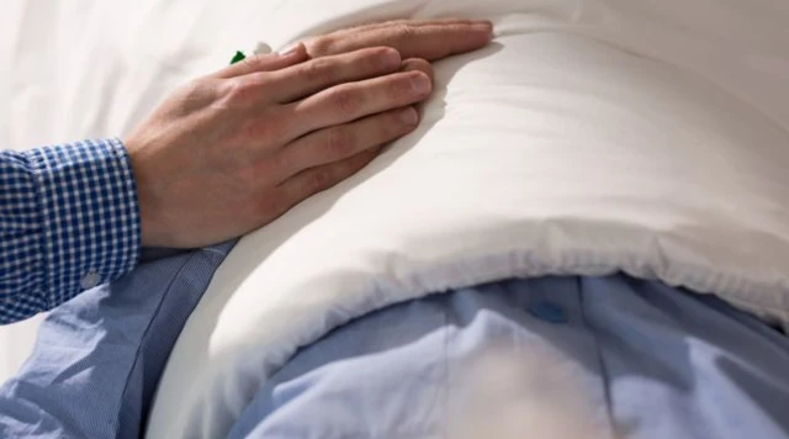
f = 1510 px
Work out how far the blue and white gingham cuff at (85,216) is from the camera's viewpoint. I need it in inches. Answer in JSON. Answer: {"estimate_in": 36.0}
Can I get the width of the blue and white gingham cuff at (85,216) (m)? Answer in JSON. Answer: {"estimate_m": 0.059}
